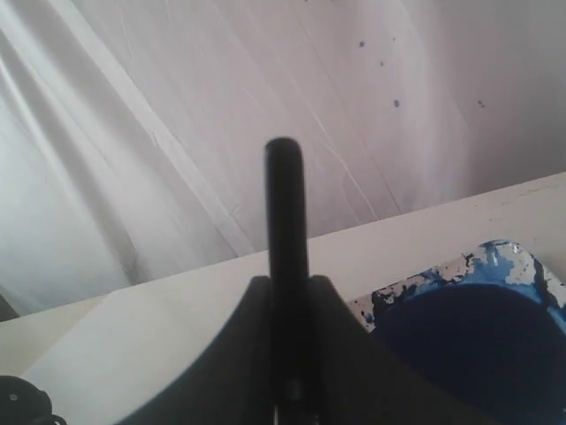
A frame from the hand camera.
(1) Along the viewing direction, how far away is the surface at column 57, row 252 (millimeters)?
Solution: The camera is 1461 millimeters from the surface at column 57, row 252.
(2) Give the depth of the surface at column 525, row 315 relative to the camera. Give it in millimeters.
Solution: 362 millimeters or so.
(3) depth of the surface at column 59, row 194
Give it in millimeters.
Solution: It's roughly 1261 millimeters from the lens.
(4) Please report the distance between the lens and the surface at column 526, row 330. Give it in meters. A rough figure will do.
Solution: It's 0.35 meters away.
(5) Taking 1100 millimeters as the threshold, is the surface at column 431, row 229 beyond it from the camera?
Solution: Nope
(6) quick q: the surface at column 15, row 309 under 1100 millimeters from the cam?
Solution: Nope
